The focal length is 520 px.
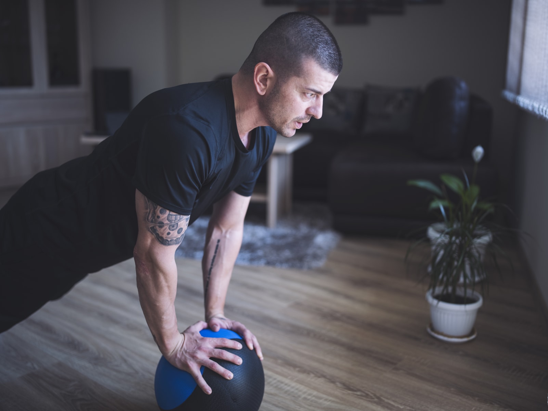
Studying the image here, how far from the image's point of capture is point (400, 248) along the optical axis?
10.7 feet

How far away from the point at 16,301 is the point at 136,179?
0.74 m

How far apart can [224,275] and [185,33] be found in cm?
452

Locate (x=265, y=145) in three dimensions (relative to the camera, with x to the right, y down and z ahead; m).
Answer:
(-0.03, -0.18, 1.57)

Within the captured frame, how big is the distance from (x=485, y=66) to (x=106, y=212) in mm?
4093

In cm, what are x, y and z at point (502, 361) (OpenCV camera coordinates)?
(86, 58, 195)

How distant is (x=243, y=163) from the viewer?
146 centimetres

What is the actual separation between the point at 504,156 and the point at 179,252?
10.2 feet

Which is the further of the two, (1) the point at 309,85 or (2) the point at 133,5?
(2) the point at 133,5

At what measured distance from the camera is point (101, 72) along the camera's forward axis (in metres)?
5.19

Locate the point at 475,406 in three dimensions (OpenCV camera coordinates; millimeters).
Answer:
(645, 641, 1663)

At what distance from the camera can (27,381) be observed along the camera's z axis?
1.80m

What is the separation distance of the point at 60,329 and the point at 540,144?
8.22 ft

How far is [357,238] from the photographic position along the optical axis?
11.3 feet

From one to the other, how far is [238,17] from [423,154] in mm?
2821

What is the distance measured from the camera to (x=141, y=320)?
2.26 m

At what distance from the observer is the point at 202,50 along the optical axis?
5.62 meters

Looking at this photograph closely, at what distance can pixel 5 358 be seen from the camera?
195cm

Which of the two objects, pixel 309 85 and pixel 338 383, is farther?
pixel 338 383

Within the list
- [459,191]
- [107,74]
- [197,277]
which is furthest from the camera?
[107,74]

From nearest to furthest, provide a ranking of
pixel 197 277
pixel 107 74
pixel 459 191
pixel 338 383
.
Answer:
pixel 338 383, pixel 459 191, pixel 197 277, pixel 107 74

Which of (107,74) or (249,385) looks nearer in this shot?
(249,385)

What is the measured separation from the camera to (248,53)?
543cm
